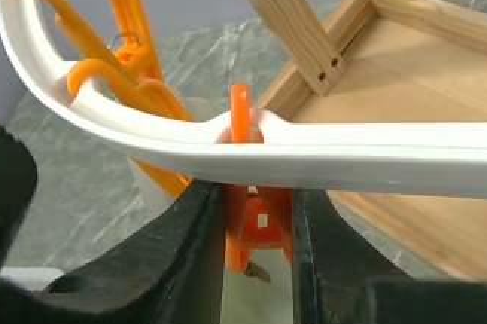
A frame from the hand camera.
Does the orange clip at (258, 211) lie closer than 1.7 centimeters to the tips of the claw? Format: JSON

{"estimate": false}

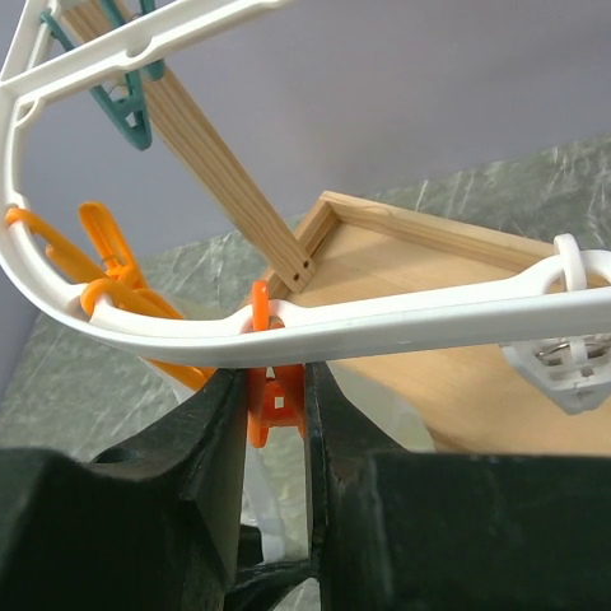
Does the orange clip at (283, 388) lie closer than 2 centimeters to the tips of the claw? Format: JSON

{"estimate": false}

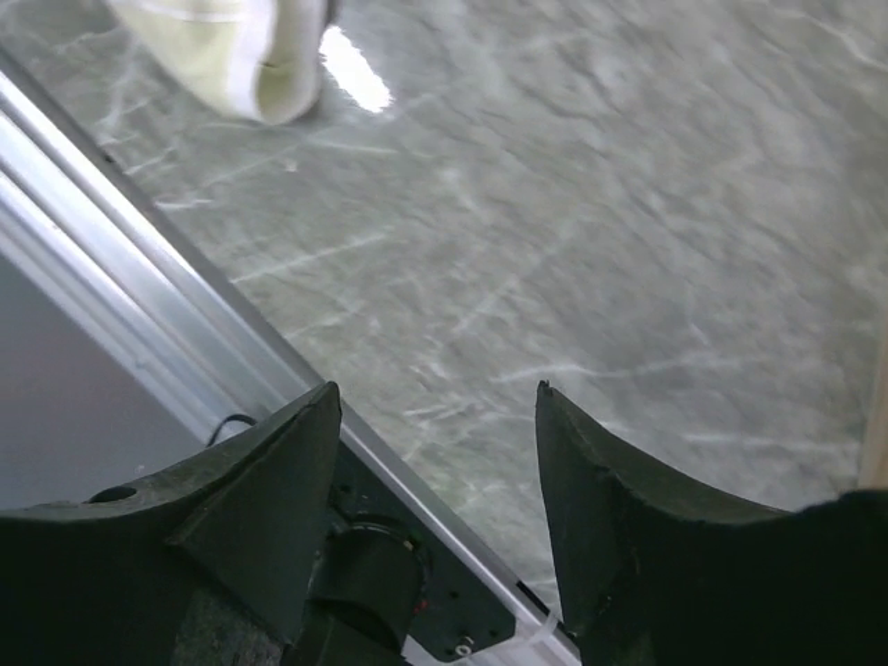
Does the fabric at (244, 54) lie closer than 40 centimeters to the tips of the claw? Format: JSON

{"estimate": true}

